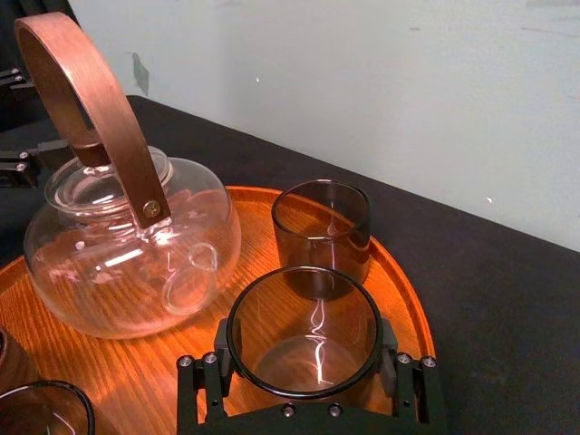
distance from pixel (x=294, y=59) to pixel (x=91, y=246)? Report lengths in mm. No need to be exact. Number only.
299
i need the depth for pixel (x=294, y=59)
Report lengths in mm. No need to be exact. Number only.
396
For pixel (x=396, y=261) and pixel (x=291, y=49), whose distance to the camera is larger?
pixel (x=291, y=49)
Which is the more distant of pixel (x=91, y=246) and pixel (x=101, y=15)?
pixel (x=101, y=15)
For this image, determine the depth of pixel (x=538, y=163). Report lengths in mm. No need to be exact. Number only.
273
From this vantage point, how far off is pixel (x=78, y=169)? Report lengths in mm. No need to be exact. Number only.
230
